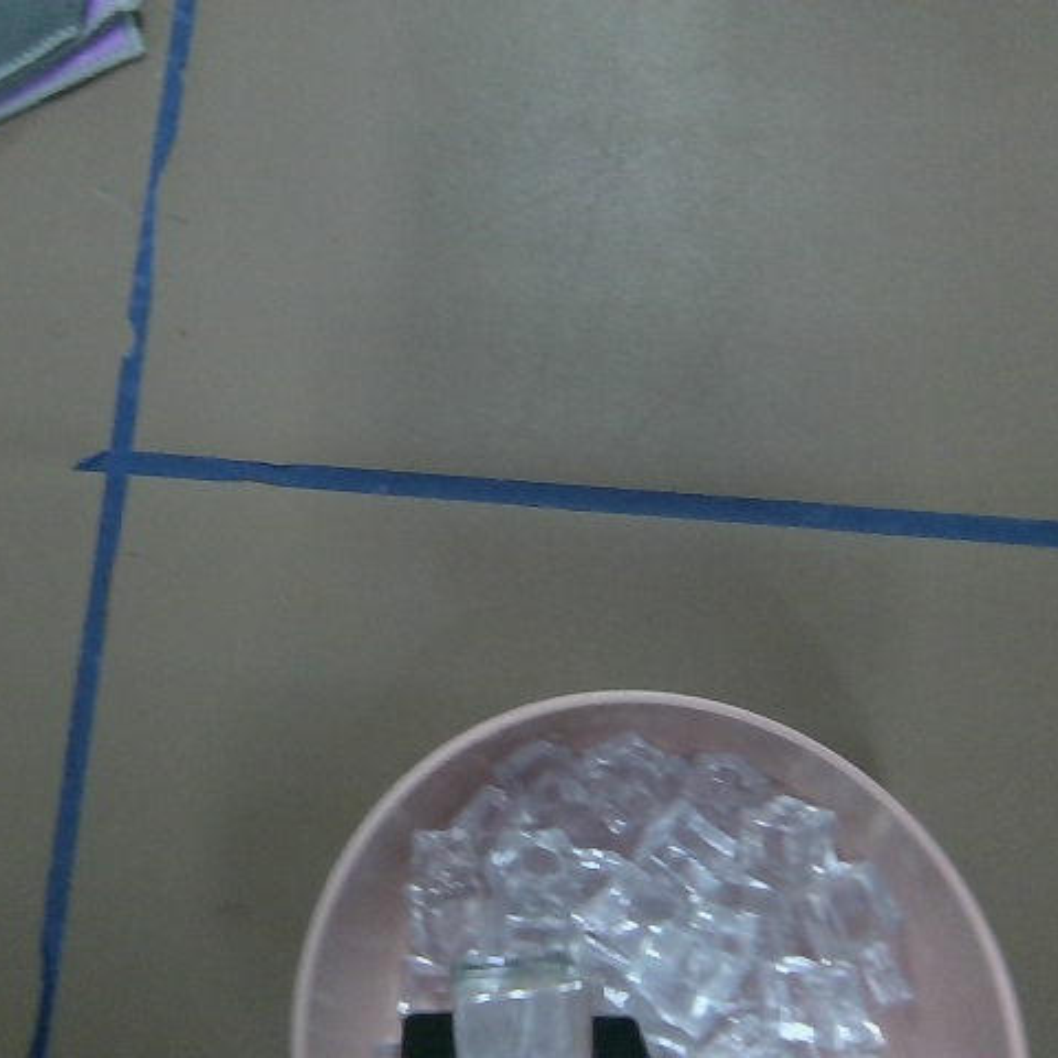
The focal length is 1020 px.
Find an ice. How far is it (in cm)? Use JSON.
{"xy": [787, 836], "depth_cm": 32.8}
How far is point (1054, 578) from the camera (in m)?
0.38
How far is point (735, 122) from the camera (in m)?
0.42
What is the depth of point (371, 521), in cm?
41.4
